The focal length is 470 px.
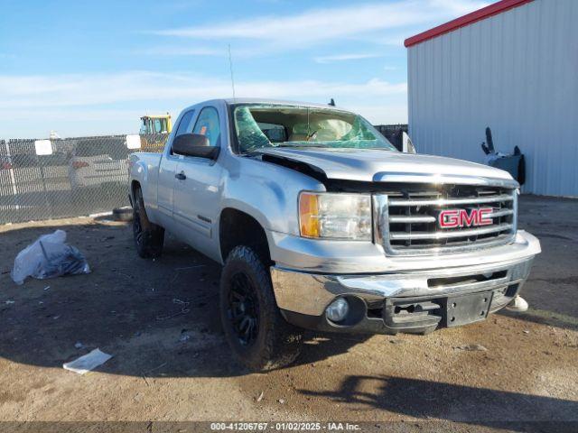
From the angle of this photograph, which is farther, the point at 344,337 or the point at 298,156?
the point at 344,337

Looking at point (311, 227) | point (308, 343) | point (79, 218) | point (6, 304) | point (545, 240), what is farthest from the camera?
point (79, 218)

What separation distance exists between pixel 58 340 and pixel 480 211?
3359 millimetres

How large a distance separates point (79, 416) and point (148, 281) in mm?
2651

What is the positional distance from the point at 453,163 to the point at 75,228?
8058 millimetres

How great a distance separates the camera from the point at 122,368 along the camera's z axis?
10.9ft

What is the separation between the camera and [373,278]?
2557mm

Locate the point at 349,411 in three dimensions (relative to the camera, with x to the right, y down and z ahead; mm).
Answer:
(352, 1129, 2717)

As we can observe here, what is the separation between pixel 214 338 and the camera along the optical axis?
375 centimetres

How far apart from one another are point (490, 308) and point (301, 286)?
4.07ft

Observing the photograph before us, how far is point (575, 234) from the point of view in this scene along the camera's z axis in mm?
7109

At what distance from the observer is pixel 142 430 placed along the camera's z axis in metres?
2.60

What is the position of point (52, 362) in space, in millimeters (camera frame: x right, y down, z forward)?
(-1739, 1074, 3465)

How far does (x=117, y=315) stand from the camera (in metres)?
4.34

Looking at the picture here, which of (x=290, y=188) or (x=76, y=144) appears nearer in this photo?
(x=290, y=188)

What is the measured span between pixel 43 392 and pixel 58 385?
10 cm

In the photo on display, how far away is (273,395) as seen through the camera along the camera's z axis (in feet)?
9.58

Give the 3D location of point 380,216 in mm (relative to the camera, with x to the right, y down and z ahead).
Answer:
(512, -3, 2627)

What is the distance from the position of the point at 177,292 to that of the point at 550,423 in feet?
11.6

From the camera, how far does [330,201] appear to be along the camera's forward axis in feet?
8.66

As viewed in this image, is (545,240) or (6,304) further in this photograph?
(545,240)

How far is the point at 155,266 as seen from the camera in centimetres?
599

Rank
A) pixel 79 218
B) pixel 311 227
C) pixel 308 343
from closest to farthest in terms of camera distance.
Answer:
pixel 311 227
pixel 308 343
pixel 79 218
